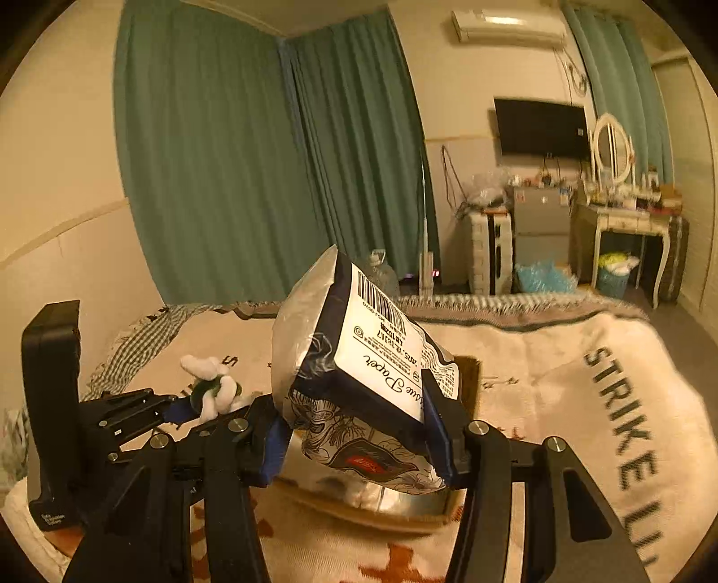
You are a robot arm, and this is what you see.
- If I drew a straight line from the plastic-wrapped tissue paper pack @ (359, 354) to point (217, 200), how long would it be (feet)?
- 4.6 feet
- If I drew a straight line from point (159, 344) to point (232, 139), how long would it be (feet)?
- 3.8 feet
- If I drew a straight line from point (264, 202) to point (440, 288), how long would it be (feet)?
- 4.7 feet
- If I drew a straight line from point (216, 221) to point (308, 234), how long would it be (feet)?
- 2.9 feet
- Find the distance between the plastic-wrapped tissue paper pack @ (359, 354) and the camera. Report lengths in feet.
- 0.3 feet
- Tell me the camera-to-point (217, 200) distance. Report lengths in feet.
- 3.9 feet
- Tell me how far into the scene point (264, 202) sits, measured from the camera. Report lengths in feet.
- 5.0 feet
